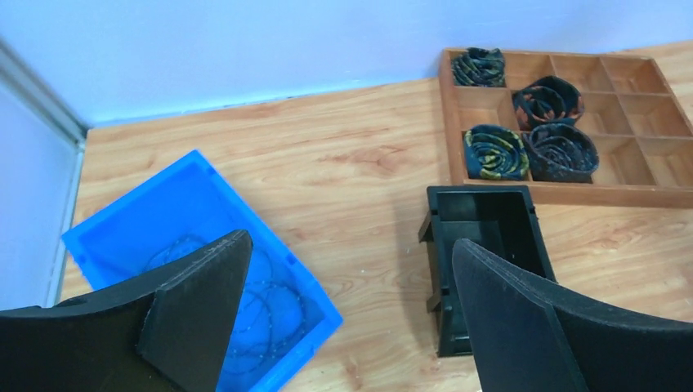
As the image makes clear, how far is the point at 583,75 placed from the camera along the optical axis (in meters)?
0.602

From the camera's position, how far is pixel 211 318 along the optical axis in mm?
112

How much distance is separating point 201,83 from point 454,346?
50.0cm

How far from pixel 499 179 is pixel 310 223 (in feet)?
0.816

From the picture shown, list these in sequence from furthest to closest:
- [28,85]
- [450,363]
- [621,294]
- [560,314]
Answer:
[28,85] > [621,294] > [450,363] > [560,314]

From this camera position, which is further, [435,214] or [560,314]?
[435,214]

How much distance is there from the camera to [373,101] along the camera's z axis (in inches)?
22.79

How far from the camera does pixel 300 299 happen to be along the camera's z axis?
41.4 cm

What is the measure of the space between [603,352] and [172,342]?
3.68 inches

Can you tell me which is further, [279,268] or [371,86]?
[371,86]

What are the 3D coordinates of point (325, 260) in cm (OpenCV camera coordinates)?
(-3.4, 7.6, 44.7)

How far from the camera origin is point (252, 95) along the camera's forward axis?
1.876 ft

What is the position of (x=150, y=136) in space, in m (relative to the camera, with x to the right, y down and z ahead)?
(-0.309, -0.096, 0.536)

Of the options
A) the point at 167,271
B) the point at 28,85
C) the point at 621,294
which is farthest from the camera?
the point at 28,85

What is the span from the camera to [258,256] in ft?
1.444

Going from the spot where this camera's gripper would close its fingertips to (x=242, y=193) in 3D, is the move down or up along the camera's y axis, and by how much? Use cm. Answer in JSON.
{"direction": "up", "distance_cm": 2.7}

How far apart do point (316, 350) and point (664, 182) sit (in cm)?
54.7

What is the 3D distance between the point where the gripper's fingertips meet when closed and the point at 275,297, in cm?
29.8

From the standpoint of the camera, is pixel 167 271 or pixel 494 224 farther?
pixel 494 224

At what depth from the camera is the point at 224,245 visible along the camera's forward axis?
4.94 inches

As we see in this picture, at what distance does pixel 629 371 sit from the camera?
0.056m

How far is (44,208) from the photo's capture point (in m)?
0.459

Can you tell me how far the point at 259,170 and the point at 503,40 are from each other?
0.452 meters

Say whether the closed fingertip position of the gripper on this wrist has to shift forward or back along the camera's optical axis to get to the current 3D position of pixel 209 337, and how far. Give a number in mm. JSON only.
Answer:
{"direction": "back", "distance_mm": 39}

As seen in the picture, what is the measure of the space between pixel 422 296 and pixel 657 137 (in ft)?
1.360

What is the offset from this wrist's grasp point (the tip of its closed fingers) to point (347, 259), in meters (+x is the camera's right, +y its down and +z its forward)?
(-0.006, 0.057, 0.299)

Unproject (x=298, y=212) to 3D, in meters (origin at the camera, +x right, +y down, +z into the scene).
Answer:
(-0.073, 0.018, 0.478)
